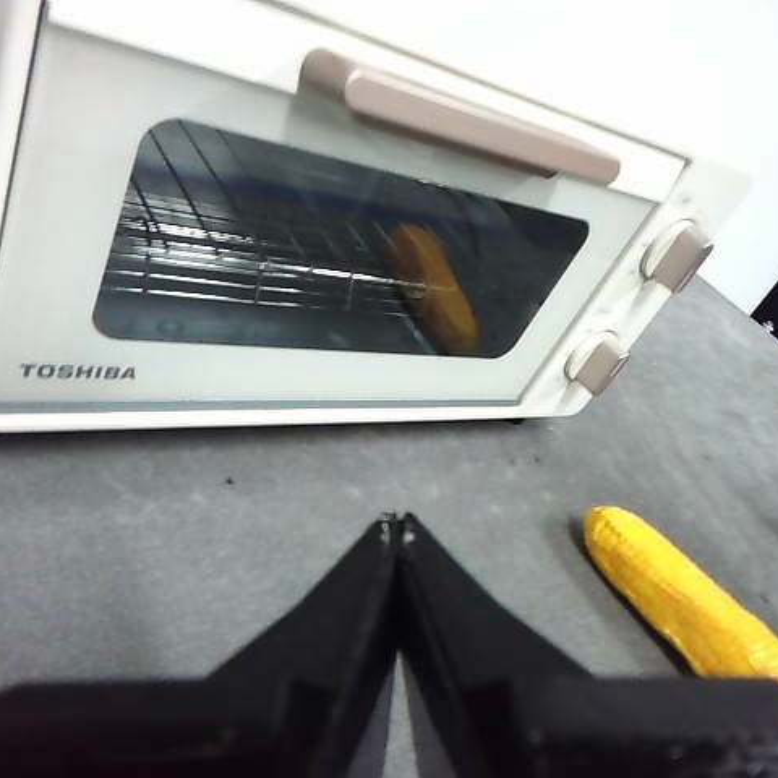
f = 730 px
Input: If a photographer sorted just the handle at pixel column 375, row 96 and the yellow corn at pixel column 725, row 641 into near and far layers, would the handle go in the foreground or the background?
Output: The foreground.
Input: If you listed the objects in the order a Hebrew reader scans a line, which comes last, the handle or the yellow corn?
Output: The handle.
Input: If the photo is flipped horizontally, on which side of the yellow corn would the handle appear: left or right?
Output: Right.
Input: Going from the top of the image toward the bottom, which do you get to later: the yellow corn or the handle?
Output: The yellow corn.
